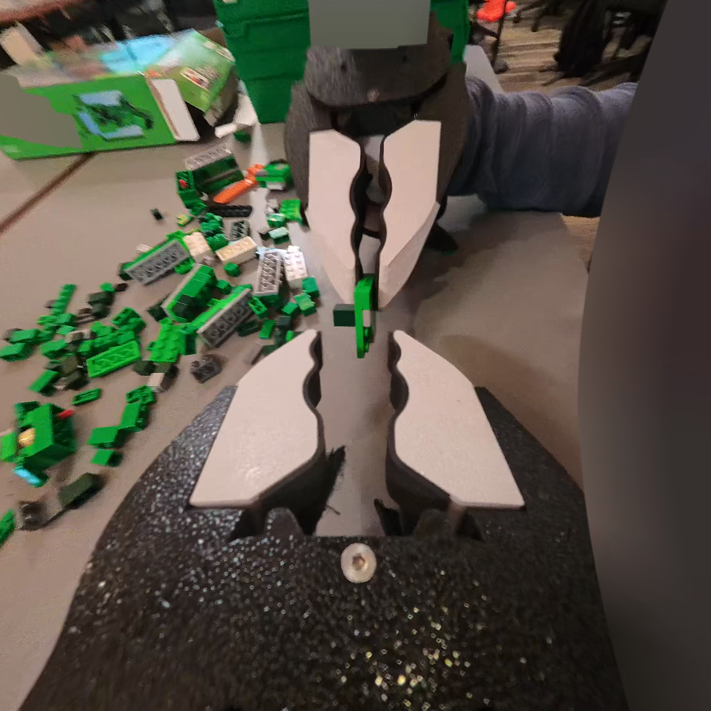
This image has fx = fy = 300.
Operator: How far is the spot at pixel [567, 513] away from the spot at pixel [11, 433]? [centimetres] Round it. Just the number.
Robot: 27
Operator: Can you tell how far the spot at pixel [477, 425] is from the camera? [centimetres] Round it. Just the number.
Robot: 8
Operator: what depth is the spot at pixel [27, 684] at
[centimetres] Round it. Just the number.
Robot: 13
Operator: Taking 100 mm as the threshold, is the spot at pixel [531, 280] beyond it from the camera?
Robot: yes
